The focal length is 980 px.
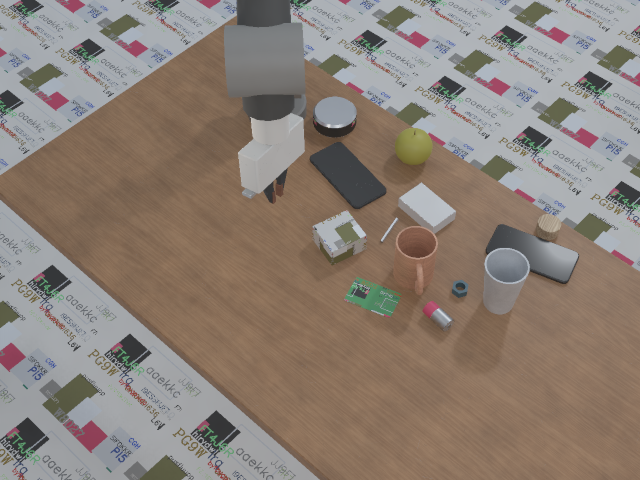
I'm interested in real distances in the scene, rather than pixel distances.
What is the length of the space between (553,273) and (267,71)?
0.730m

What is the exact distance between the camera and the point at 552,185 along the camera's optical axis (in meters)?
2.940

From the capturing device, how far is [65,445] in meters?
2.444

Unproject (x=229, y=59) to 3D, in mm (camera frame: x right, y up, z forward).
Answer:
(-110, 220, 1195)

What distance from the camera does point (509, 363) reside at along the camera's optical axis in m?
1.597

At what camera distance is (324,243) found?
5.587 feet

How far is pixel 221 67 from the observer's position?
2.029 m

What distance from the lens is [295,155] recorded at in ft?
4.495

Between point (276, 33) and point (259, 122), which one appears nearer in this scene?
point (276, 33)

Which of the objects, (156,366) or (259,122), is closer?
(259,122)

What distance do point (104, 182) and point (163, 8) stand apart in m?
1.764

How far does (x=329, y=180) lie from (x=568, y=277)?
468 millimetres

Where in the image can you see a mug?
[411,267]

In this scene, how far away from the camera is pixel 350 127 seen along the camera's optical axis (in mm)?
1895

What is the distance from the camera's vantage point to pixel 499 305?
64.10 inches

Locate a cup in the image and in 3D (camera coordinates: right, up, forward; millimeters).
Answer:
(504, 271), at (309, -53, 1645)

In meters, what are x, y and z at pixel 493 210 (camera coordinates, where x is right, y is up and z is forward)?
(0.317, 0.054, 1.791)

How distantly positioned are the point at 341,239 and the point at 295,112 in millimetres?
325

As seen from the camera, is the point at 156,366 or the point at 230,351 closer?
the point at 230,351
